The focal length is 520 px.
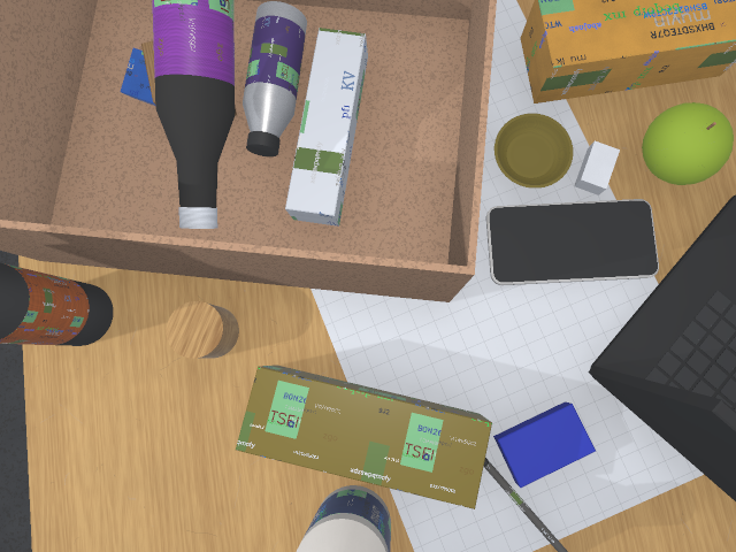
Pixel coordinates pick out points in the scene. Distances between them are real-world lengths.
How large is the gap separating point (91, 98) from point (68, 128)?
0.126ft

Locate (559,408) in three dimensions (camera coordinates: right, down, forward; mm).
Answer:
(172, 119, 457)

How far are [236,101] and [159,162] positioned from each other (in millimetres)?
98

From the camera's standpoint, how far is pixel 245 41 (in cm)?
54.7

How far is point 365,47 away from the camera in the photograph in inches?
19.97

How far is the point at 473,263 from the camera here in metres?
0.329

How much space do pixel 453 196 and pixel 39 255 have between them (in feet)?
1.259

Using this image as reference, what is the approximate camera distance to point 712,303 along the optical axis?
46.7 cm

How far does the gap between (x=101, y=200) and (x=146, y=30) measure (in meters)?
0.186

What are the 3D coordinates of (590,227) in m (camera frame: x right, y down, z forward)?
(0.214, -0.047, 0.490)

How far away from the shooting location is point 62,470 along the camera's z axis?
49.5cm

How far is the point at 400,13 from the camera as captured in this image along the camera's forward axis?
0.540 meters

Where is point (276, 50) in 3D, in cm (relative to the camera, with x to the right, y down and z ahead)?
(-8.4, -21.0, 49.0)

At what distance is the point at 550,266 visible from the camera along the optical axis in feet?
1.596

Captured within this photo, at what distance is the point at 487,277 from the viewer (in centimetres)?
49.7

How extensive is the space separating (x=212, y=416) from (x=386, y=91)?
36.0 cm

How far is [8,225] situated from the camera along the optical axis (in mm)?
351
